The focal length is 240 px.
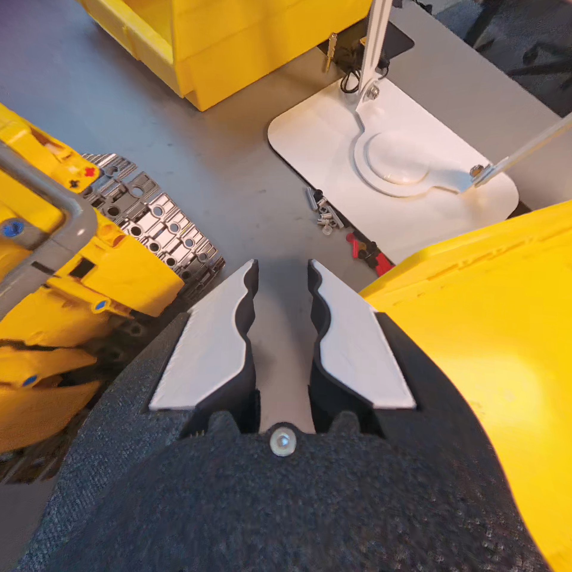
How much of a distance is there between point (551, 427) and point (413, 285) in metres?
0.164

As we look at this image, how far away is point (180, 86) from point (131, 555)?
0.272 m

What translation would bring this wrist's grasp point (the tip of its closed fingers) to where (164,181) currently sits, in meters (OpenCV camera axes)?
(-0.108, -0.079, 0.062)

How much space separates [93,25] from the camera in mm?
260

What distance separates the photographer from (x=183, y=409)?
6.1cm

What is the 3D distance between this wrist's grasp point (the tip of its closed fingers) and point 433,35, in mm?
399

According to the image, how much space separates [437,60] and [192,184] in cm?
34.0

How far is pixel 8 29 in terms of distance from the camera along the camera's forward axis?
0.809ft

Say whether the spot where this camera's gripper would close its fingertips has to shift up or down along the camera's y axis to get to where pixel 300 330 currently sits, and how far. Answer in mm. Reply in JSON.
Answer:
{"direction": "down", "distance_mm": 49}

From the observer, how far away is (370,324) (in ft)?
0.290

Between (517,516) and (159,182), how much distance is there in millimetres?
267

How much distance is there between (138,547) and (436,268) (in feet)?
0.475

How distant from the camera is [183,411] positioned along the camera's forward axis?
0.200 feet

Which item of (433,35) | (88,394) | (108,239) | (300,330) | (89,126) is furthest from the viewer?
(433,35)

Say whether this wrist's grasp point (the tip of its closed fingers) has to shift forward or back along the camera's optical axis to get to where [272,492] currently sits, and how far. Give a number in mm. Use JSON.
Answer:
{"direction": "back", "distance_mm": 108}

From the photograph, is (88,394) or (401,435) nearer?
(401,435)

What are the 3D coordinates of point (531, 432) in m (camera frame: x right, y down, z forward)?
(0.181, 0.108, 0.177)

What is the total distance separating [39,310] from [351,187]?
23.0 cm

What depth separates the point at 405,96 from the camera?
26.7 cm

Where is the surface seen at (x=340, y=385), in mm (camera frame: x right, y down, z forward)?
(15, 28, 67)

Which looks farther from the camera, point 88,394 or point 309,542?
point 88,394

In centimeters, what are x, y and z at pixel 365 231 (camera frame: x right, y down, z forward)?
(7.0, -4.8, 21.4)

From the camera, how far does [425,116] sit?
260 millimetres

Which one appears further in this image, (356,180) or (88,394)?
(356,180)

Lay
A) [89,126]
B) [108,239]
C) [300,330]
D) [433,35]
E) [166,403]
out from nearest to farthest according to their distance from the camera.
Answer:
[166,403], [108,239], [300,330], [89,126], [433,35]

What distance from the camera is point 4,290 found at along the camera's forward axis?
0.068m

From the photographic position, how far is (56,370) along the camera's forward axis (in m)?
0.097
